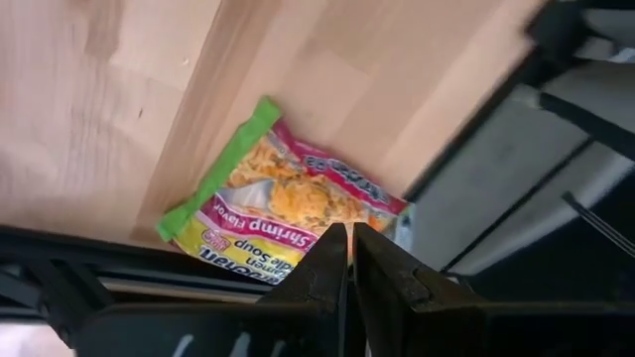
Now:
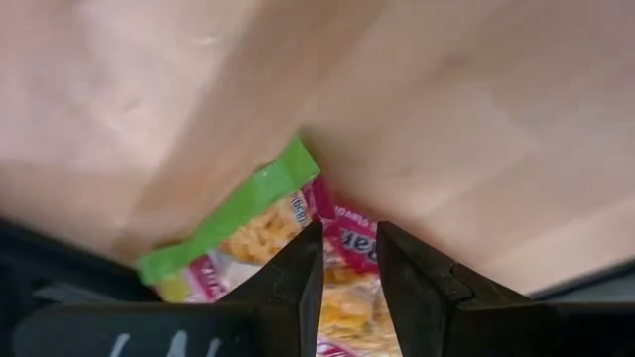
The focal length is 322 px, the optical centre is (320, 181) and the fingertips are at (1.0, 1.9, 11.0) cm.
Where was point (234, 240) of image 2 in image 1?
[233, 176]
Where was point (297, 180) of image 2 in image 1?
[269, 122]
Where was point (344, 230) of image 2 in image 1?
[305, 155]
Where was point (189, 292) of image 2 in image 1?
[204, 228]
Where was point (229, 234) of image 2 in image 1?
[229, 174]
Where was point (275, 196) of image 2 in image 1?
[257, 137]
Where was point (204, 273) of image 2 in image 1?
[214, 209]
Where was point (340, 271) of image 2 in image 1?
[304, 175]
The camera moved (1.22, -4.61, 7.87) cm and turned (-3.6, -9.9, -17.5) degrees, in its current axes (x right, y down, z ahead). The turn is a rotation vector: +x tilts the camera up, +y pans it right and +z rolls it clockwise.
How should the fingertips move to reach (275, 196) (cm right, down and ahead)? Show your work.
Same point in image 1: (257, 137)
Lens distortion: small
Without the rotation = (257, 137) rotated by (3.6, 9.9, 17.5) degrees = (331, 109)
Disparity in y = 109 - 196 = -87 px
Pixels from centre = 109 - 181 = -72 px
Depth = (focal length × move down - pixels from centre × move ahead) / disparity = (322 × (-4.61) - (-72) × 7.87) / (-87) = (-1484.42 - (-566.64)) / (-87) = -917.78 / (-87) = 10.5 cm
Right of the camera = (x - centre x) × depth / focal length = (275 - 320) × 10.5 / 322 = -1.5 cm
Down from the camera = (y - centre y) × depth / focal length = (196 - 181) × 10.5 / 322 = 0.5 cm
Offset = (right, down, depth) - fingertips = (-1.5, 0.5, 10.5) - (1.0, 1.9, 11.0) = (-2.5, -1.4, -0.5) cm
Between the fingers? maybe
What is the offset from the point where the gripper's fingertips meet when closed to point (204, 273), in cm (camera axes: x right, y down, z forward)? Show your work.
Same point in image 1: (214, 209)
Lens distortion: small
Without the rotation = (214, 209) rotated by (3.6, 9.9, 17.5) degrees = (272, 165)
Disparity in y = 165 - 273 = -108 px
Pixels from centre = 165 - 181 = -16 px
Depth = (focal length × move down - pixels from centre × move ahead) / disparity = (322 × (-4.61) - (-16) × 7.87) / (-108) = (-1484.42 - (-125.92)) / (-108) = -1358.5 / (-108) = 12.6 cm
Right of the camera = (x - centre x) × depth / focal length = (204 - 320) × 12.6 / 322 = -4.5 cm
Down from the camera = (y - centre y) × depth / focal length = (273 - 181) × 12.6 / 322 = 3.6 cm
Offset = (right, down, depth) - fingertips = (-4.5, 3.6, 12.6) - (1.0, 1.9, 11.0) = (-5.5, 1.7, 1.6) cm
Between the fingers? no
